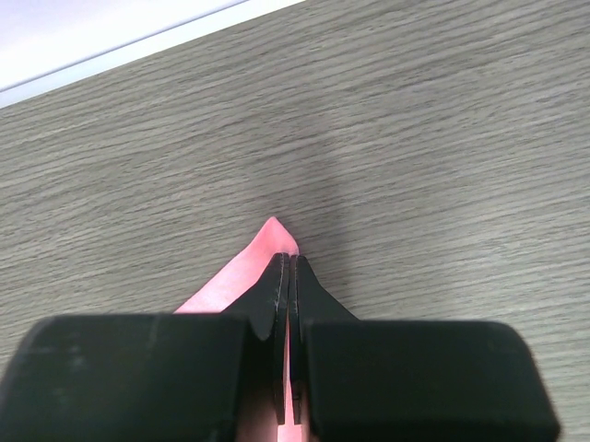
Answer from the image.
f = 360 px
<question>Find the pink cloth. Give the pixel, then the depth in inches.</question>
<answer>x=273, y=238, 6.0 inches</answer>
